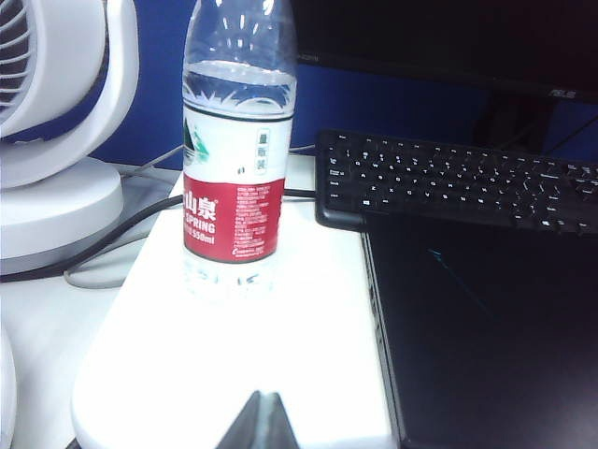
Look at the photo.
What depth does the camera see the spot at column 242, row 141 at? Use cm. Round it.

Looks like 22 centimetres.

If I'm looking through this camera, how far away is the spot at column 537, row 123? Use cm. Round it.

That's 52 centimetres.

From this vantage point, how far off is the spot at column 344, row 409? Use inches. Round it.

Around 8 inches.

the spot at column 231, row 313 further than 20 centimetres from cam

Yes

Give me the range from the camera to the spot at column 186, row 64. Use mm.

It's about 215 millimetres away.

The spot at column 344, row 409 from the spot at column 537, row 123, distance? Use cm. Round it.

They're about 46 centimetres apart.

